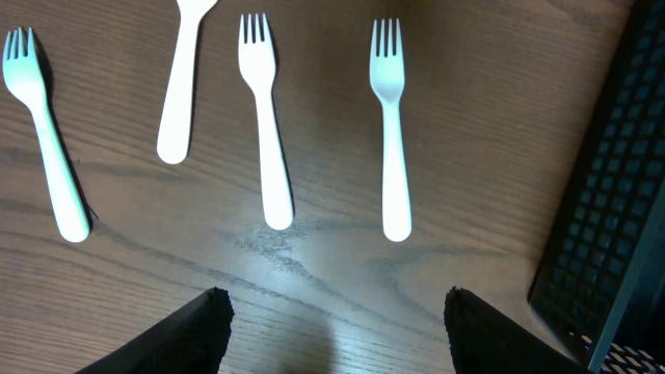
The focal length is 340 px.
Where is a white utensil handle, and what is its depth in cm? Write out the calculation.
Location: (396, 185)
Opposite edges: (396, 106), (396, 241)
Apparent size = 241 − 106 = 135 px
True size ≈ 10.4 cm
Distance = focal length × true size / apparent size = 340 × 10.4 / 135 = 26.2 cm
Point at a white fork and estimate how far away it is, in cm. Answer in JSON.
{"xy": [22, 73], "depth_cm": 23.6}
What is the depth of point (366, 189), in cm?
26.1
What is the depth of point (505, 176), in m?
0.261
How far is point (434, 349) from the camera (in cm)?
28.1
